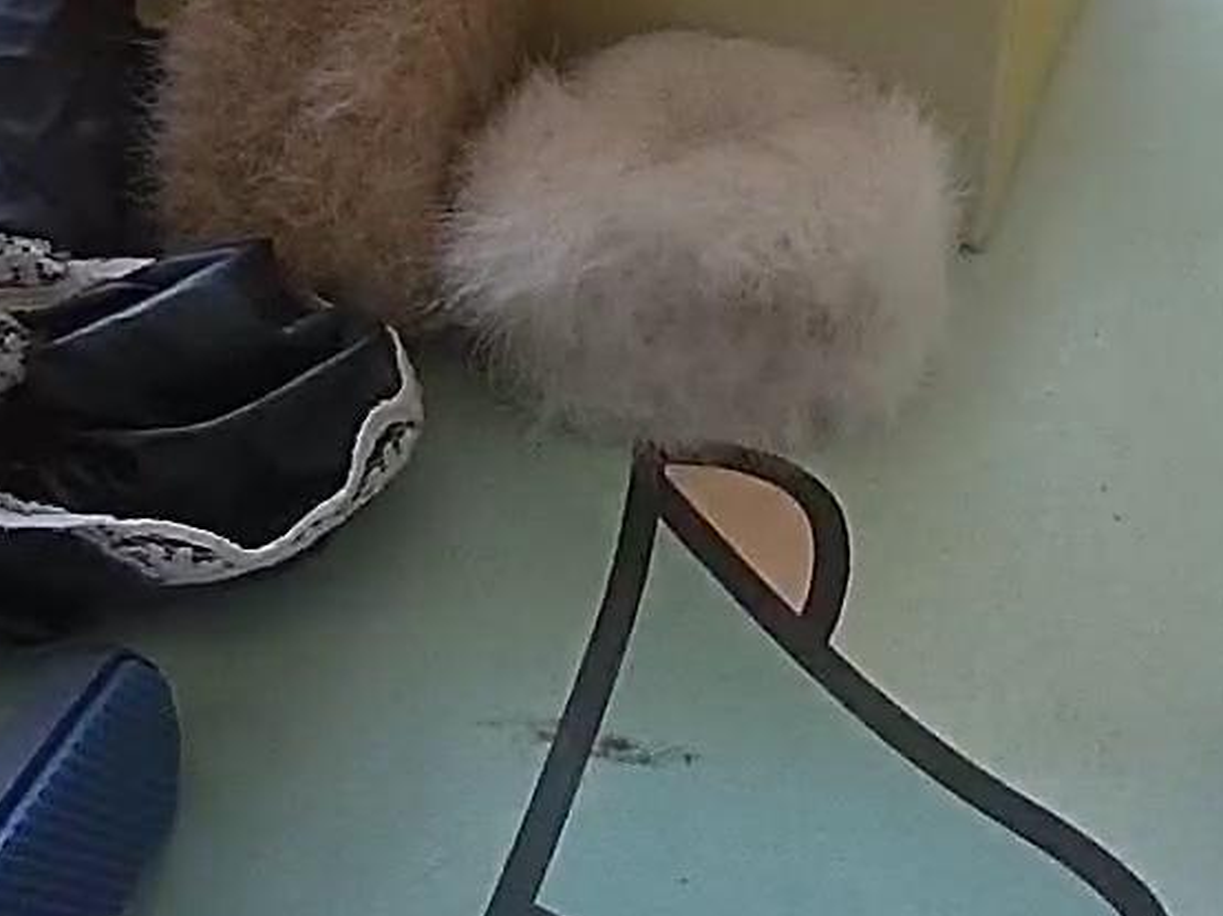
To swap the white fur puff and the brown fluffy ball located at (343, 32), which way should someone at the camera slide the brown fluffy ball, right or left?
right

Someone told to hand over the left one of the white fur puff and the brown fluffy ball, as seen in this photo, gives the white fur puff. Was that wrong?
yes

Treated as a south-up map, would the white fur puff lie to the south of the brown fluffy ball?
no

